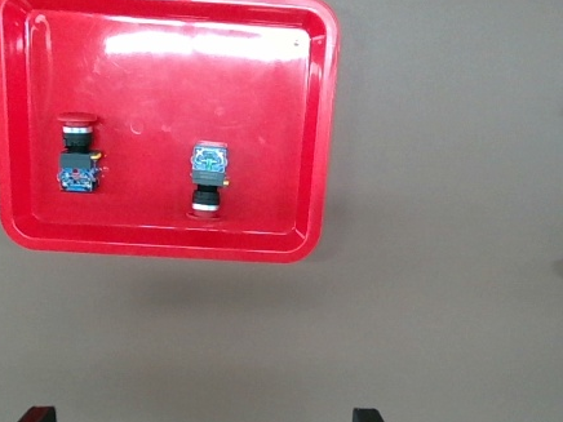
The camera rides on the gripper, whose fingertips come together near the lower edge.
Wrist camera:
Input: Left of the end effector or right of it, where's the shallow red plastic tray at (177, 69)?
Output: left
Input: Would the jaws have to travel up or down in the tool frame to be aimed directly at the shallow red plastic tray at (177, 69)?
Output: up
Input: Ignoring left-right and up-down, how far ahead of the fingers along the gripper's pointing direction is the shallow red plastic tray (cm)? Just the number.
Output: 36
